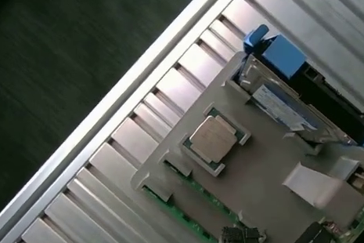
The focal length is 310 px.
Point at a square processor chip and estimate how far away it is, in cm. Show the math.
Pixel: (214, 138)
Endpoints: (199, 156), (226, 123)
Size in the image = sqrt((226 - 199)^2 + (156 - 123)^2) = 43 px
True size: about 4.8 cm
Distance from the camera = focal length * true size / size in the image = 310 * 4.8 / 43 = 34.6 cm
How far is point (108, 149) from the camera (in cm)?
36.7
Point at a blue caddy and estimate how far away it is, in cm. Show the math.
Pixel: (286, 57)
Endpoints: (243, 45), (354, 145)
Size in the image = sqrt((354 - 243)^2 + (145 - 45)^2) = 149 px
True size: about 10.9 cm
Distance from the camera = focal length * true size / size in the image = 310 * 10.9 / 149 = 22.7 cm
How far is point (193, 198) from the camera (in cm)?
36.1
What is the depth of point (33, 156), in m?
1.180
